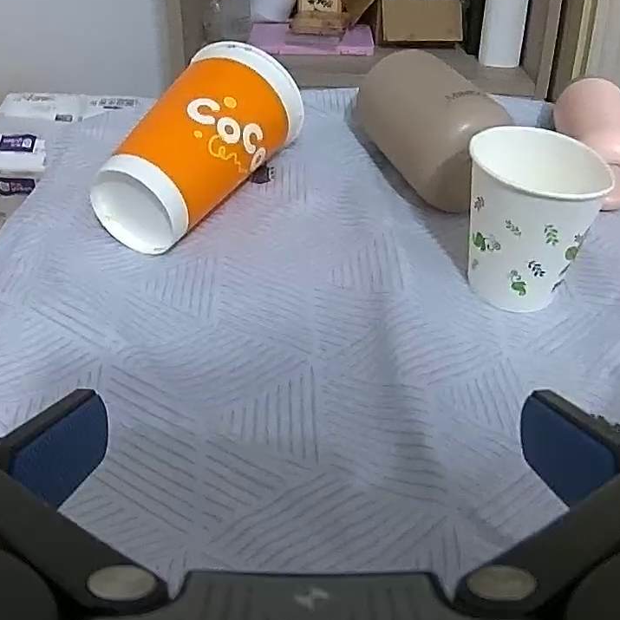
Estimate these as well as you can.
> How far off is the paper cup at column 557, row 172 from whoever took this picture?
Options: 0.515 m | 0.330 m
0.330 m
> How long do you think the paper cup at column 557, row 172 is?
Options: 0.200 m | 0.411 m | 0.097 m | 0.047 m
0.097 m
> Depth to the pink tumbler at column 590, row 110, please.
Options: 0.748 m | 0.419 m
0.419 m
